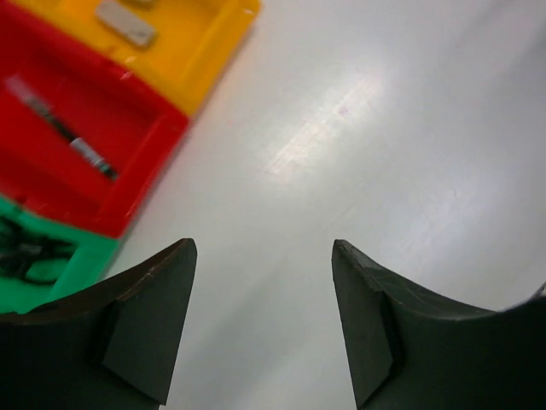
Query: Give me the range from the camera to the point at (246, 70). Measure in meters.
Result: 0.316 m
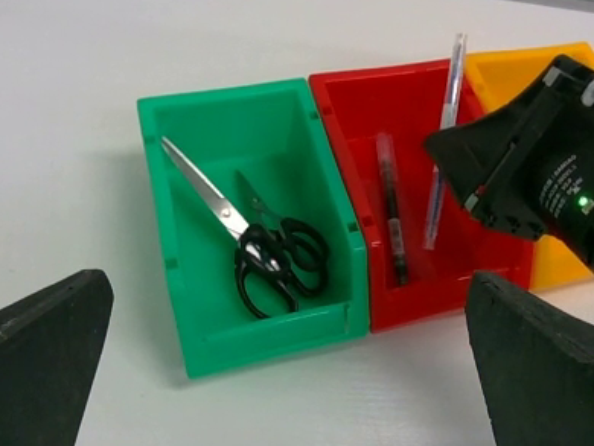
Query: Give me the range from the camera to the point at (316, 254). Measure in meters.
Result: 0.401 m
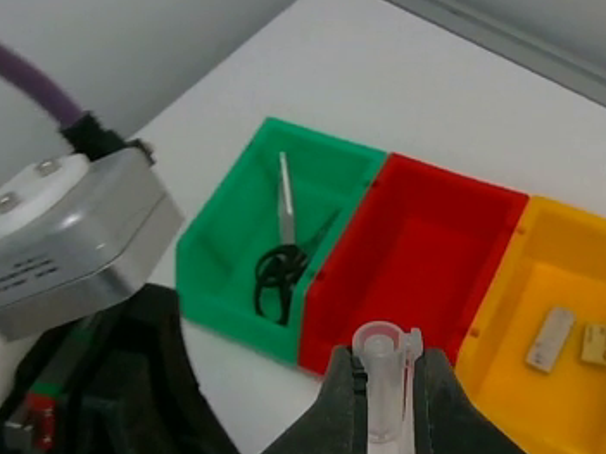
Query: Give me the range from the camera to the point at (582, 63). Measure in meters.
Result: 0.678 m
